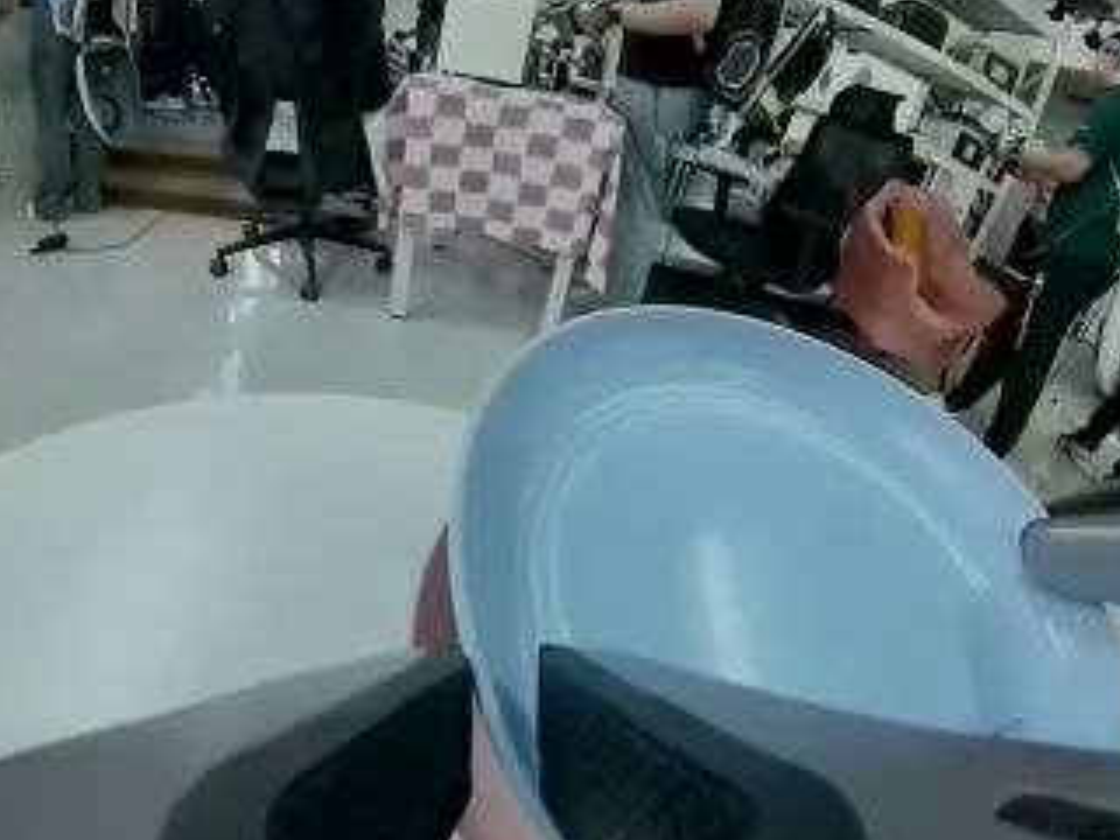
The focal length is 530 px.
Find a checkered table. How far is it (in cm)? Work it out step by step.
Location: (495, 148)
Opposite edges: (380, 194), (614, 205)
Size in the image = √((614 - 380)² + (205 - 194)²) = 234 px
Real size ≈ 67.5 cm
Distance = focal length · real size / size in the image = 530 · 67.5 / 234 = 152.9 cm
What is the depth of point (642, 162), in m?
1.521
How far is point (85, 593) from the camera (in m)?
0.173
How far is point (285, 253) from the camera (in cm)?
196.4
